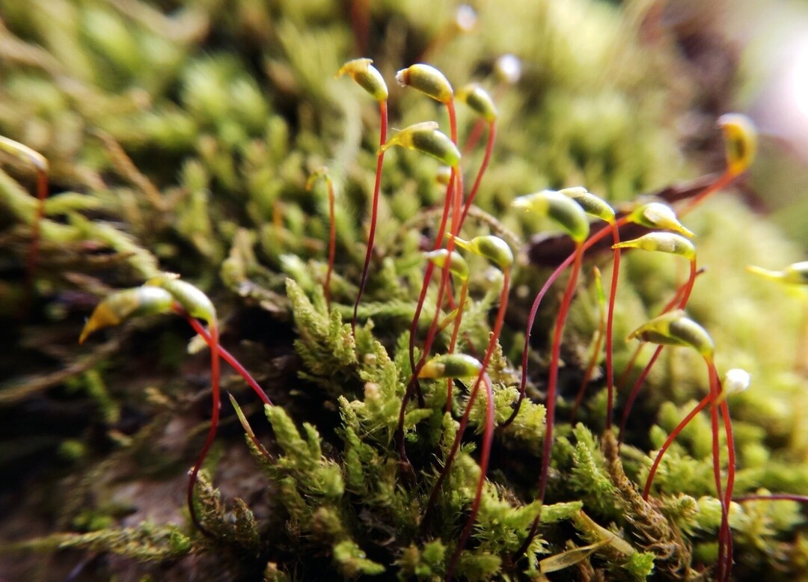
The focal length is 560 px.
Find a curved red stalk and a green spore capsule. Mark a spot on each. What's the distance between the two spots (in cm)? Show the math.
Curved red stalk: pixel (551, 390), depth ≈ 1.9 cm
Green spore capsule: pixel (127, 308), depth ≈ 1.6 cm
Gap in the image plane ≈ 1.3 cm
Depth gap = 1.9 - 1.6 = 0.3 cm
Straight-line distance = √(gap in the image plane² + depth gap²) = √(1.3² + 0.3²) = 1.3 cm
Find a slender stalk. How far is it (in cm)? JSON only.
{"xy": [373, 209], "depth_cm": 2.4}
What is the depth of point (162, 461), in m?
0.024
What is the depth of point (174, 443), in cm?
2.5
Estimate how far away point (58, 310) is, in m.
0.026
